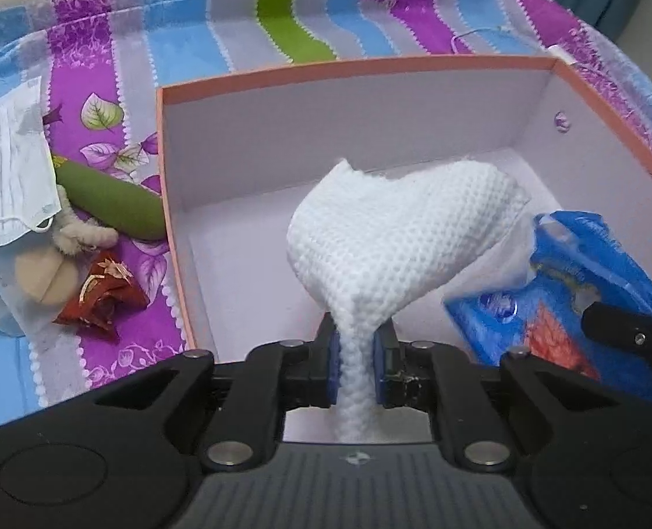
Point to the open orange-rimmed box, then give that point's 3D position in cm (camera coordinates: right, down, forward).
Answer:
[361,68], at (2.2, -13.1, 27.2)

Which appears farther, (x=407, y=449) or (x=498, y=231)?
(x=498, y=231)

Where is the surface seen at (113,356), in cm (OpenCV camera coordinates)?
(-14.3, 6.4, 26.4)

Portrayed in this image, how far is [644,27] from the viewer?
148.4 cm

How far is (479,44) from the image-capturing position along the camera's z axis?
52.2cm

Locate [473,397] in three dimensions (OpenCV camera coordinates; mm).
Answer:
(28, 26, 78)

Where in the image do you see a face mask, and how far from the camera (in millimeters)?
(6, 165), 286 millimeters

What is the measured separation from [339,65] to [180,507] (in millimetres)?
272

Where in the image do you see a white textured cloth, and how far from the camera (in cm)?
(390, 236), 15.5 cm

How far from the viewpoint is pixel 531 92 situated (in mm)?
341

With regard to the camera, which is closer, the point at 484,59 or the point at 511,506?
the point at 511,506

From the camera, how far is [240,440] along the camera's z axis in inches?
2.62

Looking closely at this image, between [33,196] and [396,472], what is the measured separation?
32.4 cm

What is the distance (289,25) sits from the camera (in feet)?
1.540

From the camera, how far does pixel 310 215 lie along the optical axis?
0.577 feet

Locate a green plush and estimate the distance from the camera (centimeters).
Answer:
(111, 199), 29.4 centimeters

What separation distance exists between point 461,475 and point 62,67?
1.688 ft

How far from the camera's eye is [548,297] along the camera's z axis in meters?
0.211

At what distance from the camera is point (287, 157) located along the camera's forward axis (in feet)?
1.045

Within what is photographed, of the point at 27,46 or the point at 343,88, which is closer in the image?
the point at 343,88

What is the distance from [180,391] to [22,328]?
24.4cm

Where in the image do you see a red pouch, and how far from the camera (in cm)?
(101,295), 26.2 cm
